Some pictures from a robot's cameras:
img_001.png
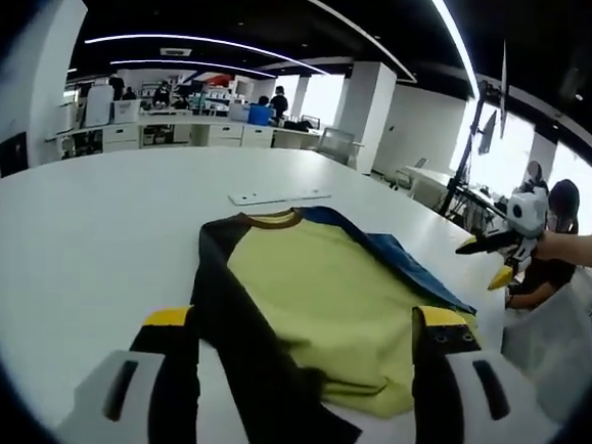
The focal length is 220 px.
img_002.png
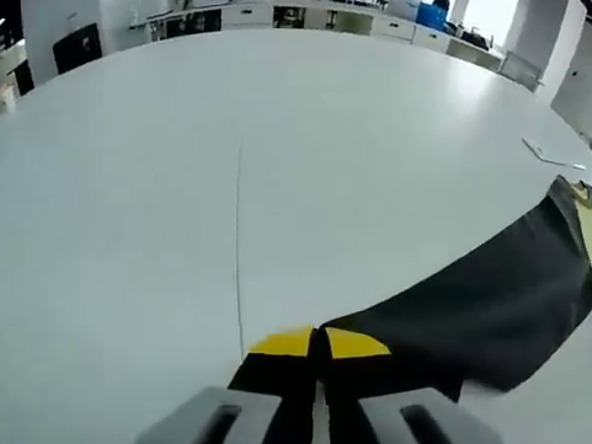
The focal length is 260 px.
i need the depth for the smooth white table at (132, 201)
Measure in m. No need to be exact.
Somewhere near 0.17 m.
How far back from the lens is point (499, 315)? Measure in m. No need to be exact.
Its depth is about 0.12 m.
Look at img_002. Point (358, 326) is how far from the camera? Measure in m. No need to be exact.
0.12 m from the camera.
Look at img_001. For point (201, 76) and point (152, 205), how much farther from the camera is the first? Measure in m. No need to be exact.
4.31 m farther.
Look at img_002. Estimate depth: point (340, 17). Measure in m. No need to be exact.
I'd estimate 2.11 m.
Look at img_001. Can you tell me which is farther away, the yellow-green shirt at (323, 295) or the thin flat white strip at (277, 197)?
The thin flat white strip is farther.
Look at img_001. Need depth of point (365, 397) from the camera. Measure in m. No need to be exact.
Maybe 0.14 m.
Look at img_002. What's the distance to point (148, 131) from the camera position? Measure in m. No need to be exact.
0.23 m.
